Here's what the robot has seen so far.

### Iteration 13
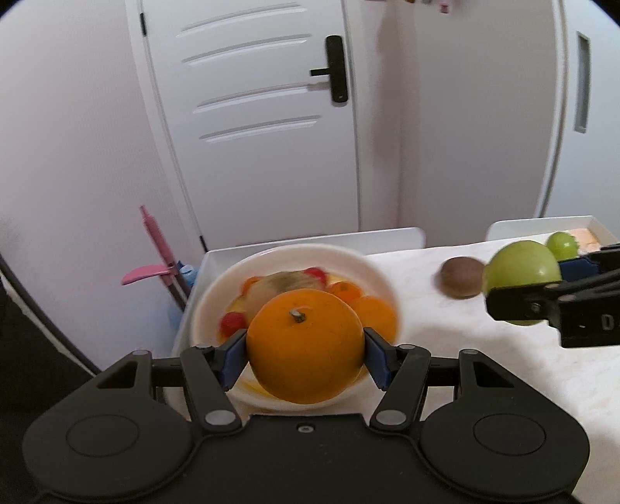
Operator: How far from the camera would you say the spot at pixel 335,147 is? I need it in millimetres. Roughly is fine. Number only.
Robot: 1086
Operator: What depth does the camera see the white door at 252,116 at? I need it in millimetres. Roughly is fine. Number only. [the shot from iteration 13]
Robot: 985
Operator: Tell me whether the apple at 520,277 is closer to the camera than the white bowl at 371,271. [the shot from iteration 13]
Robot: Yes.

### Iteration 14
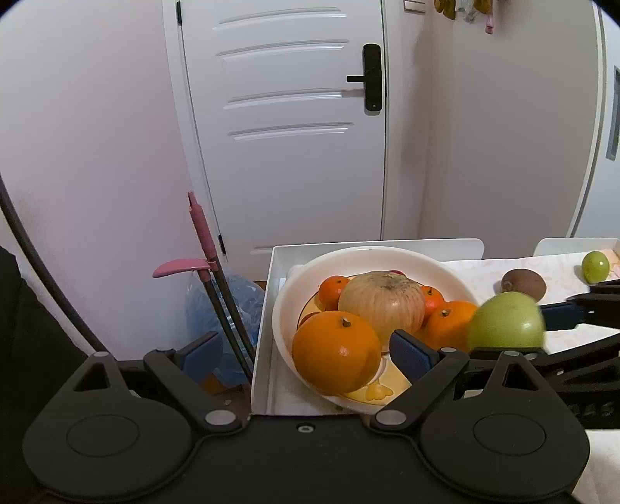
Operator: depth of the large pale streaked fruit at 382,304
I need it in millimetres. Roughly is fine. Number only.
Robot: 212
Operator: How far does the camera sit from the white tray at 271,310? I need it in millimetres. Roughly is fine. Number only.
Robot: 265
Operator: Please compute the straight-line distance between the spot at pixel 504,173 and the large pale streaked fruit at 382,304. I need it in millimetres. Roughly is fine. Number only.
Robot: 647

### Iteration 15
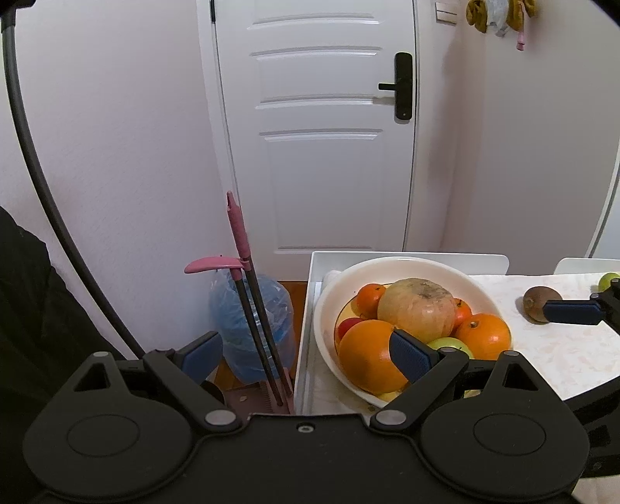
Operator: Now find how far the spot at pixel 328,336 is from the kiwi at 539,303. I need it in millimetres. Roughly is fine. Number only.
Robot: 256
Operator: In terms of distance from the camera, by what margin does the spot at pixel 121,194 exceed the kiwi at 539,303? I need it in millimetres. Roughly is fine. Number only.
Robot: 306
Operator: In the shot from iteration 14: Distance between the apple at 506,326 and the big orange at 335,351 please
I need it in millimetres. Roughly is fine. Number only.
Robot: 108
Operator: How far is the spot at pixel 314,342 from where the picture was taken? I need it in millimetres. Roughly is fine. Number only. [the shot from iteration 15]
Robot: 253

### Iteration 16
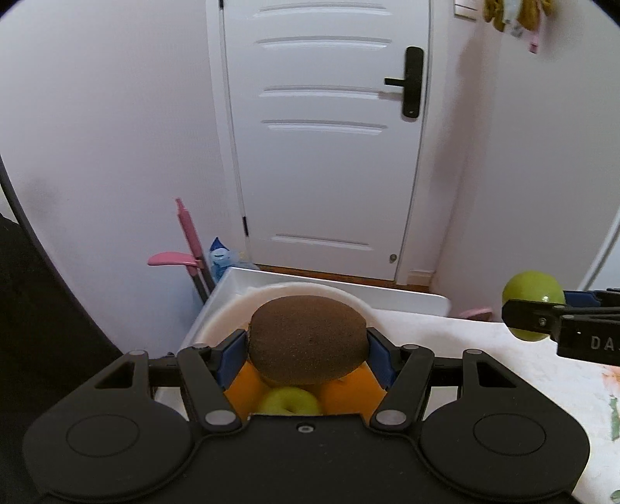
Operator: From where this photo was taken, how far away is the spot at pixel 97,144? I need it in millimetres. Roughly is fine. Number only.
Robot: 512
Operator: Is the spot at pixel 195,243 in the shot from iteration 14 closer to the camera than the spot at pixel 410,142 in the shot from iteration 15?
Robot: No.
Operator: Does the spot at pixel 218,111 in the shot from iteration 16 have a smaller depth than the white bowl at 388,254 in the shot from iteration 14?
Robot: No.
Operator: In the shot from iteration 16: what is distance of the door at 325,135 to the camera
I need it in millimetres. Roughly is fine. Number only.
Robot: 1023
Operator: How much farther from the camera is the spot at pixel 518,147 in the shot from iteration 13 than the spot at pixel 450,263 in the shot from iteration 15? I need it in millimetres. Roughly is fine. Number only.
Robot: 76
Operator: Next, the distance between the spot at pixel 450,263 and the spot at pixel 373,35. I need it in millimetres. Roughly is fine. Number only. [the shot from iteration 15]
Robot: 951
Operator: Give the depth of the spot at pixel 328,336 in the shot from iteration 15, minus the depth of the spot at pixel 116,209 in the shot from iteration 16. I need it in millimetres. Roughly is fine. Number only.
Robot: -375
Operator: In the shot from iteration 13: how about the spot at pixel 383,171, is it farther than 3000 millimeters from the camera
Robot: No.
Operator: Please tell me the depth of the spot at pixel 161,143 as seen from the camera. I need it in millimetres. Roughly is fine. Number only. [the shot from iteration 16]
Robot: 759
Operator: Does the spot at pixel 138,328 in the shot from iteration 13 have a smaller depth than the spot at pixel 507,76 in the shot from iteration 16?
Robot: No.
